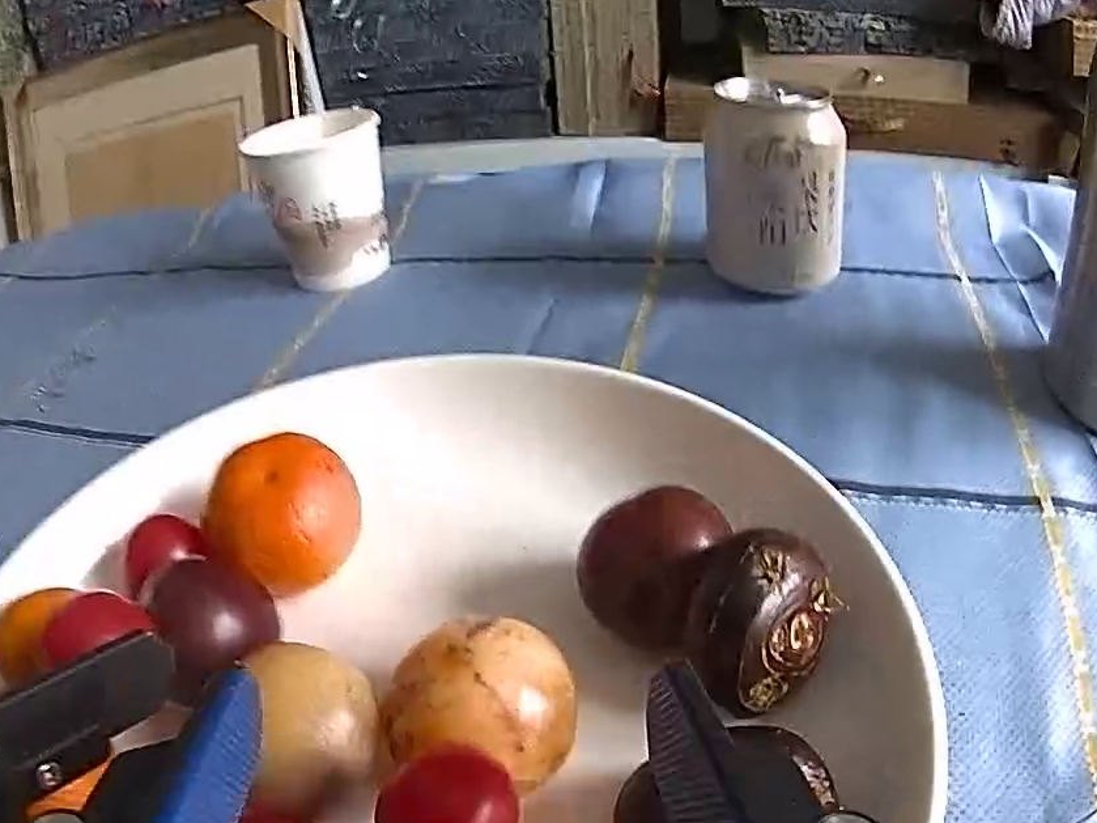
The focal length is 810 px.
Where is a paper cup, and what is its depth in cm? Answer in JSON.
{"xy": [310, 168], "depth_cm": 36.2}
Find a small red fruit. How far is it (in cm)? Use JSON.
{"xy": [100, 616], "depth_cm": 16.8}
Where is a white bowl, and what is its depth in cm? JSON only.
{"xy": [485, 462], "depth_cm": 25.6}
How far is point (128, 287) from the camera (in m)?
0.474
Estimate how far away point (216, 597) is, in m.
0.192
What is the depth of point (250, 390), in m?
0.347
